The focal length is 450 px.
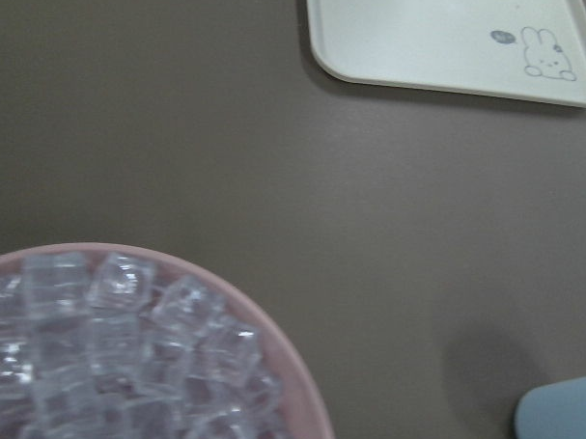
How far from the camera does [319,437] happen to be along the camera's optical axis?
7.92 inches

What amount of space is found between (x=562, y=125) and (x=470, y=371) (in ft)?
0.634

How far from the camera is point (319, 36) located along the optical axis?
13.55 inches

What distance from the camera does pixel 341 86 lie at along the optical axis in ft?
1.087

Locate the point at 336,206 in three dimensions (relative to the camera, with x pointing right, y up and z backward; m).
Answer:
(0.029, 0.008, -0.298)

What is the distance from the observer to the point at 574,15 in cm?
36.5

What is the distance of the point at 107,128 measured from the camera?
0.310 meters

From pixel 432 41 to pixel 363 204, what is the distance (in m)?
0.150

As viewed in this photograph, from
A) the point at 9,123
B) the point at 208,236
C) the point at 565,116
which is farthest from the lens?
the point at 565,116

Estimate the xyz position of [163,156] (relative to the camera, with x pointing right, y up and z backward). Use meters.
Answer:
(-0.088, 0.043, -0.305)

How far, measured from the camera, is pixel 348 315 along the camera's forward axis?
0.900 feet

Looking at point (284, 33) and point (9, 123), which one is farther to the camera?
point (284, 33)

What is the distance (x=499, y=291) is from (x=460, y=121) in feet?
0.408

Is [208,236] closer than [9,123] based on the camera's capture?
Yes

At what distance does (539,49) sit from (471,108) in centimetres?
8.3

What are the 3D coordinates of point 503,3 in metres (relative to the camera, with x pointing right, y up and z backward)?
(0.170, 0.174, -0.362)

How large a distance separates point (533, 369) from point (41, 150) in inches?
13.52

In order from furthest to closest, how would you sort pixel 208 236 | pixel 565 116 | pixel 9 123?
1. pixel 565 116
2. pixel 9 123
3. pixel 208 236

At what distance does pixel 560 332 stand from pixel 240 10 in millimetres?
320

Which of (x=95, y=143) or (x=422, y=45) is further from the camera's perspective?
(x=422, y=45)

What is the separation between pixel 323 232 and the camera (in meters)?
0.292

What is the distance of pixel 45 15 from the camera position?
0.340 meters

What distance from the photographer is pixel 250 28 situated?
345mm
